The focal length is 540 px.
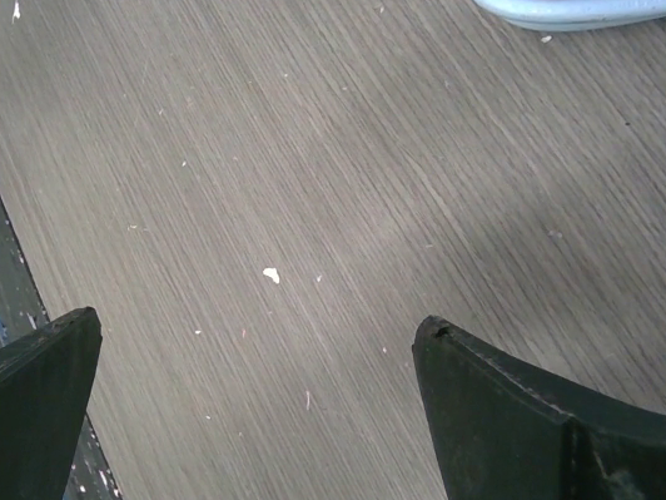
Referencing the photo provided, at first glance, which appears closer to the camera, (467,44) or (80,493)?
(467,44)

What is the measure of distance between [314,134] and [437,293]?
92 millimetres

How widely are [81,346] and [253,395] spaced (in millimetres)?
165

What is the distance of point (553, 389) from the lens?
0.097 metres

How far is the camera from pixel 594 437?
0.244 ft

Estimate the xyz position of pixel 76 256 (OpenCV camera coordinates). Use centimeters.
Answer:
(-17.4, 0.4, 34.9)

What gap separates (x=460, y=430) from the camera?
11.9cm

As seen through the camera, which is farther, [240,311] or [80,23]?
[80,23]

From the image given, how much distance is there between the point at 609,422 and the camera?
0.261ft

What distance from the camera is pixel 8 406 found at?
0.090 m

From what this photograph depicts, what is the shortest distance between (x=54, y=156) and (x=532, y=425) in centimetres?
35.7

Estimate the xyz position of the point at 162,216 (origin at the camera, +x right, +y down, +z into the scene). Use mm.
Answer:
(-100, -20, 308)

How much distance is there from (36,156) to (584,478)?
38.8 cm

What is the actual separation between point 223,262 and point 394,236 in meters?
0.098

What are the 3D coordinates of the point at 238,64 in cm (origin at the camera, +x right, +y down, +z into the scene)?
(-4.9, -9.4, 27.4)

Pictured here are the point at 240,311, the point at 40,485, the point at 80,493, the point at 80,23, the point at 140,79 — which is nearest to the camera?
the point at 40,485

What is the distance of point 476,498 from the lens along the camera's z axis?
111 mm

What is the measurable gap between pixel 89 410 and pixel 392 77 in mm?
292

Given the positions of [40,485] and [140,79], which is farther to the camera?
[140,79]

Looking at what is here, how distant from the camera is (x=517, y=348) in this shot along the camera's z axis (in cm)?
22.1

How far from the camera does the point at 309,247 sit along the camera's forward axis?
262mm

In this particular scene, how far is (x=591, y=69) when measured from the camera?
0.664 feet

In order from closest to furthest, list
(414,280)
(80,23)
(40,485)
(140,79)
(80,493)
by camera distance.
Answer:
(40,485) → (414,280) → (140,79) → (80,23) → (80,493)
